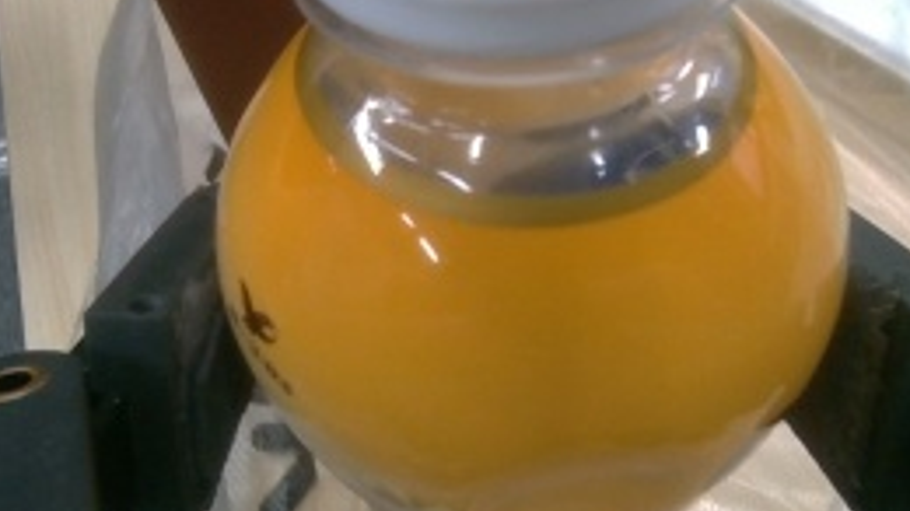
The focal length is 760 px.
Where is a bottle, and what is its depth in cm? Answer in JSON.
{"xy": [533, 201], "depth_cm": 5.9}
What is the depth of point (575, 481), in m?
0.06
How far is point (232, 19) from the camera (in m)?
0.14
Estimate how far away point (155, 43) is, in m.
0.34
